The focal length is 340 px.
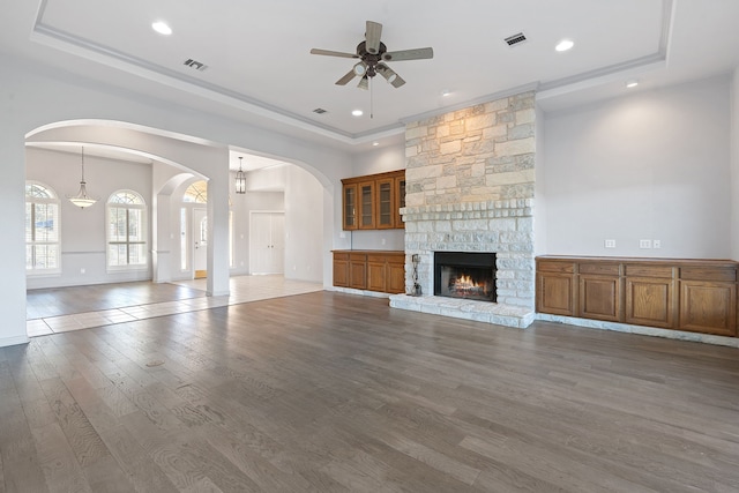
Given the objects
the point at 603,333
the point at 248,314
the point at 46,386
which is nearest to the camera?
the point at 46,386

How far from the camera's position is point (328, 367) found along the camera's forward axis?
129 inches

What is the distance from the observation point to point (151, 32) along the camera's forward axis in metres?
3.66

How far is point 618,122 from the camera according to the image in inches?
197

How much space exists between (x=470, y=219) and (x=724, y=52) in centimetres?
338

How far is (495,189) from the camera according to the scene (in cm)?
539

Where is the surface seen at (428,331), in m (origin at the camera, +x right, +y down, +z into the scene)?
(0.78, 1.12, 4.53)

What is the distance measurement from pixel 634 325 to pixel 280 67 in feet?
18.6

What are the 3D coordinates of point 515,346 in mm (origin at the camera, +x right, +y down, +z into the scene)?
(1646, 1132, 3883)

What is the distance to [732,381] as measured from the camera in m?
2.96

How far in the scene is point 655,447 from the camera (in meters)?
2.03

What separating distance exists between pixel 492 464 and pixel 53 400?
3155 millimetres

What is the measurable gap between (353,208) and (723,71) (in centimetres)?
621

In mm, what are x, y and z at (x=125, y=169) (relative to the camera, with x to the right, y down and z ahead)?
(-6718, -2128, 9477)

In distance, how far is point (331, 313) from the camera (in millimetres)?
5656

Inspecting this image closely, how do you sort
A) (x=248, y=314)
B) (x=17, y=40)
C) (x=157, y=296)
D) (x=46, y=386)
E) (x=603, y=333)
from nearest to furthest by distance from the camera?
(x=46, y=386) → (x=17, y=40) → (x=603, y=333) → (x=248, y=314) → (x=157, y=296)

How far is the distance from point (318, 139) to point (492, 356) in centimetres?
548

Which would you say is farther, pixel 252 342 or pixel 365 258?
pixel 365 258

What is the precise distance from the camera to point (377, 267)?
7.35 meters

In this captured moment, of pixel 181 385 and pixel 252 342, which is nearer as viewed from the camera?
pixel 181 385

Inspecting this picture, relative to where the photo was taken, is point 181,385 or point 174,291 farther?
point 174,291

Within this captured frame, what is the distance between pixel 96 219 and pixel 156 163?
2113 millimetres

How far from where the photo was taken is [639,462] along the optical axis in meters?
1.89
